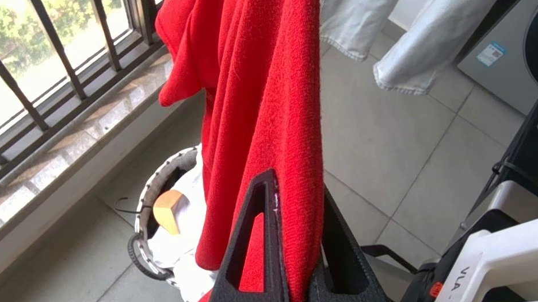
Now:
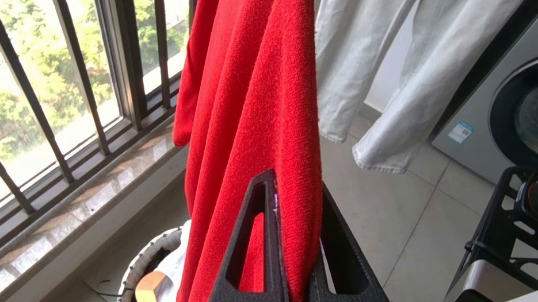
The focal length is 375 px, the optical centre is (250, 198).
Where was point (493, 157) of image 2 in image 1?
[523, 82]
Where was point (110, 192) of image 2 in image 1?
[123, 110]
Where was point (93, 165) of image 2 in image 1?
[104, 81]
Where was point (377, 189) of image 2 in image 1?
[396, 114]
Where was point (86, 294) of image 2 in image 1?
[103, 212]
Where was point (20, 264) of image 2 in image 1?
[39, 181]
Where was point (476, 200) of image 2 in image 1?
[498, 128]
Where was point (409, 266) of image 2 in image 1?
[422, 192]
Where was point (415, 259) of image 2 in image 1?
[428, 186]
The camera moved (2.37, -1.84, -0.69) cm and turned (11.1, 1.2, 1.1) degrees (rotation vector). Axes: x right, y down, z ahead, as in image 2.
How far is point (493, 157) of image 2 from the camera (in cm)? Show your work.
In image 1: (523, 82)
Lens distortion: too large to triangulate
Estimated depth ≈ 154.9 cm
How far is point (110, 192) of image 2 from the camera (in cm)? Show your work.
In image 1: (123, 110)
Lens distortion: small
Corrected for the turn = (123, 110) rotated by (-11.1, -1.2, -1.1) degrees = (117, 186)
Parallax in x = 117 - 110 = 7 px, too small to triangulate
Estimated depth ≈ 114.2 cm
